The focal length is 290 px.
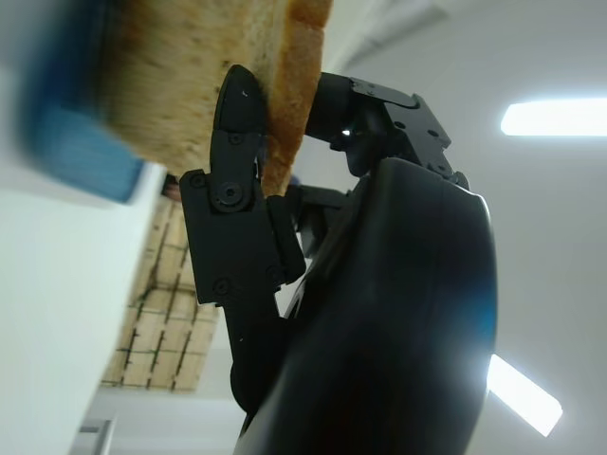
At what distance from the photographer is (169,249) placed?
359.8cm

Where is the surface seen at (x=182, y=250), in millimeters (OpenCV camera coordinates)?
(-1434, 336, 3644)

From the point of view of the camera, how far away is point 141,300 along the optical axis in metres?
3.366

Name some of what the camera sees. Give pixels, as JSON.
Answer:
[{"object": "bread", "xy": [205, 84]}]

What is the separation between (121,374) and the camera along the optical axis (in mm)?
3476

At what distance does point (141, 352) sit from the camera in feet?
11.321

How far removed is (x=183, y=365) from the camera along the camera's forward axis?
142.07 inches

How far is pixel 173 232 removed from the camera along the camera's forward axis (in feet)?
11.701

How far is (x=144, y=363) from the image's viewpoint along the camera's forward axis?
350.0cm

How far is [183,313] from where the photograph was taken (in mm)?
3426
